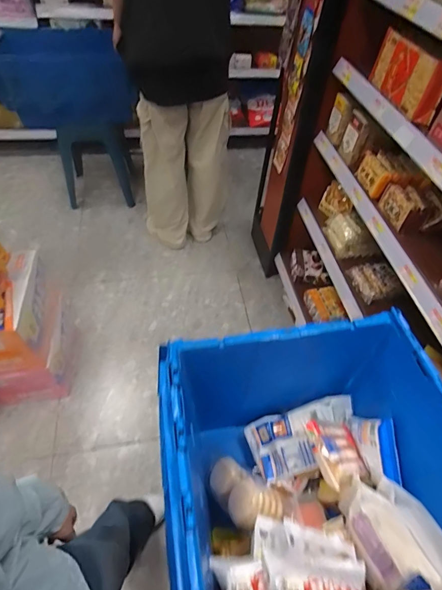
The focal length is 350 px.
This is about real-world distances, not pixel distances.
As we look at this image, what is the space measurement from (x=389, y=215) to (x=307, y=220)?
0.66 metres

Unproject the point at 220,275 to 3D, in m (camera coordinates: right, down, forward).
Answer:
(-0.001, -0.109, 1.937)

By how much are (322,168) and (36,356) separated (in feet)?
4.21

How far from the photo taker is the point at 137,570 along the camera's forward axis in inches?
40.76

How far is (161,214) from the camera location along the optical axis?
6.612 ft

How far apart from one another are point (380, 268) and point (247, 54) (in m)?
2.03

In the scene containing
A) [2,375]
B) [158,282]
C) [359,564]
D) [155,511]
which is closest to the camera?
[359,564]

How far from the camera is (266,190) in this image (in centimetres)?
185.5

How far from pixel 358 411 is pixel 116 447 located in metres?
0.94

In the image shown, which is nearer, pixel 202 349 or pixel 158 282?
pixel 202 349

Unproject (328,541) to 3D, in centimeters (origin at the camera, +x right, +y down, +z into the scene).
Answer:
(16.2, 36.9, 51.2)

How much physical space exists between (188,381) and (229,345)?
141mm

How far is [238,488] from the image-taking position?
0.62 m

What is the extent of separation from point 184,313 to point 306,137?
0.94 m

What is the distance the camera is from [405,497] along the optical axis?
1.844ft

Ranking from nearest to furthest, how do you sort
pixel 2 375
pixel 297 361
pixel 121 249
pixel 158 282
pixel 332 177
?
pixel 297 361, pixel 2 375, pixel 332 177, pixel 158 282, pixel 121 249

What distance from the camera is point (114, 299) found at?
179.3cm

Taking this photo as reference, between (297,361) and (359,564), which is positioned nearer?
(359,564)

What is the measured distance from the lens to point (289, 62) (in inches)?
52.67

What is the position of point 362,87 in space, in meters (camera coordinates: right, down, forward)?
(0.429, -0.626, 1.067)

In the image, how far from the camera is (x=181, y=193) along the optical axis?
6.075 feet

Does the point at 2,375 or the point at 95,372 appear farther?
the point at 95,372

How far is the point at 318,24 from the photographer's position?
1.09 meters
